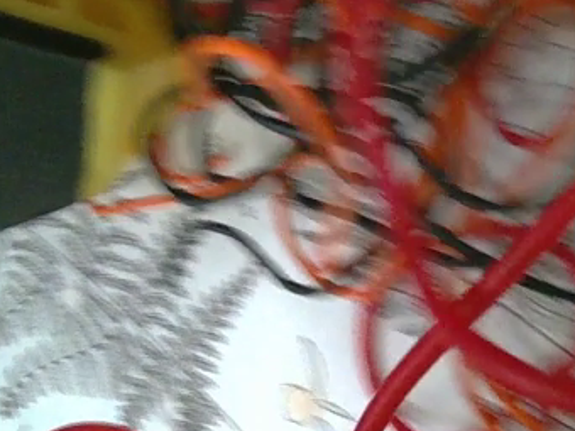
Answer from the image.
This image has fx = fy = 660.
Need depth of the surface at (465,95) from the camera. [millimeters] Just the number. 114
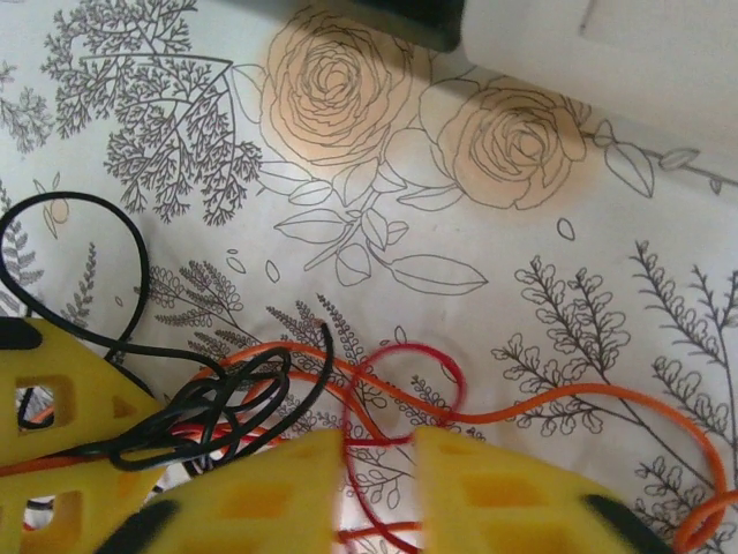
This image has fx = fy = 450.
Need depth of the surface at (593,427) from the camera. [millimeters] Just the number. 88
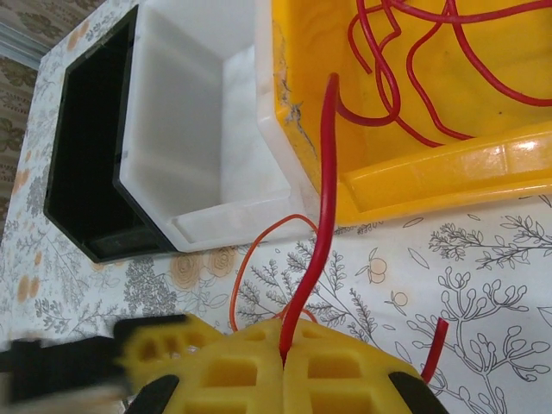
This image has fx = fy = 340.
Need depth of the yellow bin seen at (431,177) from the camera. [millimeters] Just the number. 135
